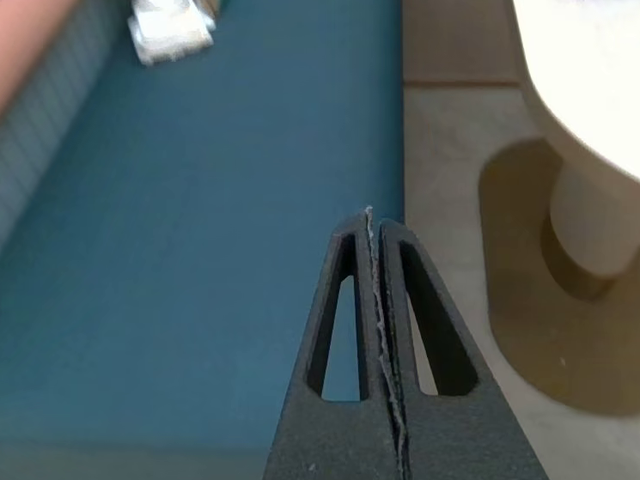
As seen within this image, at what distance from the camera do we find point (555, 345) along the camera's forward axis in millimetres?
972

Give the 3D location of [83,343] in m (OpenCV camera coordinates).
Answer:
(-0.241, 0.105, 0.570)

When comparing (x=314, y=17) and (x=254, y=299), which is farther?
(x=314, y=17)

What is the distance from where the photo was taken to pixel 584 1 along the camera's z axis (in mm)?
436

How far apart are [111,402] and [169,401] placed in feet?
0.19

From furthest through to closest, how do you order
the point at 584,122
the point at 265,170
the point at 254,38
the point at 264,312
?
the point at 254,38, the point at 265,170, the point at 264,312, the point at 584,122

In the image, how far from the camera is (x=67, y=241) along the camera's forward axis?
0.66 metres

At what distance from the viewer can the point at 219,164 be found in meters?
0.73

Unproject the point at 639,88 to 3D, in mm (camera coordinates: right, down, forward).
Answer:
(207, -98, 367)

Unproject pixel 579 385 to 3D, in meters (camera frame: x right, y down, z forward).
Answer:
(0.430, 0.243, 0.928)

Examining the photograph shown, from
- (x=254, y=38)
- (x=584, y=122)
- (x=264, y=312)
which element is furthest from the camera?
(x=254, y=38)

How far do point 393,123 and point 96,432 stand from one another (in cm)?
52.0

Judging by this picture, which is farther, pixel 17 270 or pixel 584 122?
pixel 17 270

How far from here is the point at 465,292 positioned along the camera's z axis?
105.8 centimetres

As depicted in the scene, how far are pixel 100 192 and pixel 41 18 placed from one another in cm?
22.5

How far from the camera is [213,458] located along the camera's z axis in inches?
20.23

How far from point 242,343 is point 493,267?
2.202ft

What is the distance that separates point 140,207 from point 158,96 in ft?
0.75

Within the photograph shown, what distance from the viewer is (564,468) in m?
0.88

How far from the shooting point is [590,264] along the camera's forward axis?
0.97 m

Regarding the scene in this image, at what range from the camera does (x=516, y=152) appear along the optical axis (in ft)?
4.19

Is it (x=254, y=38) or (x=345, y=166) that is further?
(x=254, y=38)

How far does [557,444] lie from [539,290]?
27.9cm
